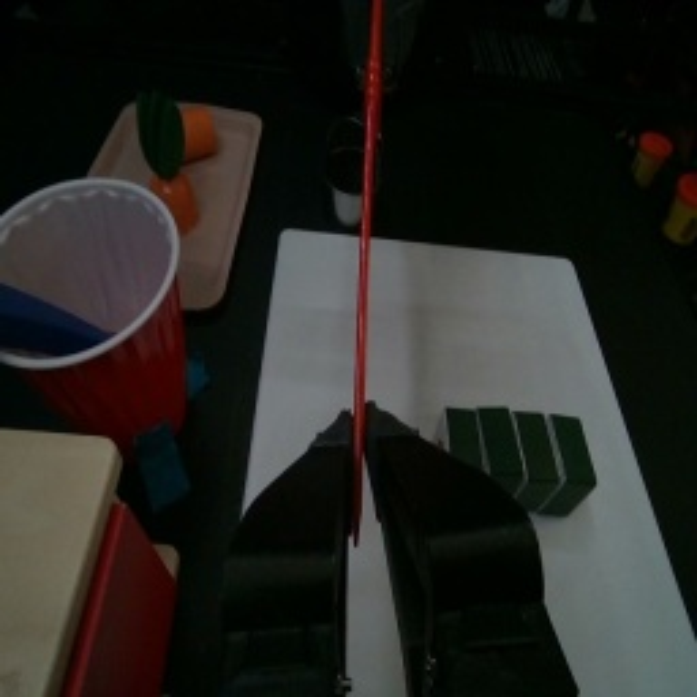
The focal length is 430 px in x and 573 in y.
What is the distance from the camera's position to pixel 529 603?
7.1 cm

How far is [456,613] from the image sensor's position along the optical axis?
0.070 metres
